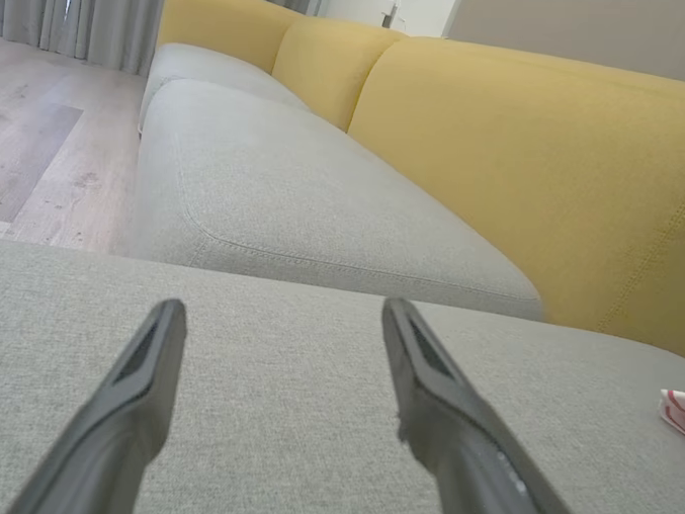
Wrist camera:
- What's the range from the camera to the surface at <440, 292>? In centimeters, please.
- 65.3 cm
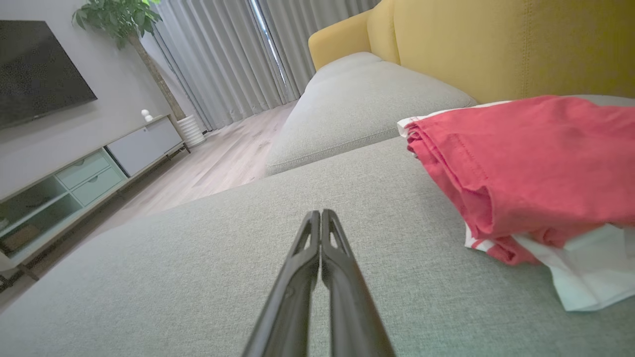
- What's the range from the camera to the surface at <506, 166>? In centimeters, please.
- 14.9 cm
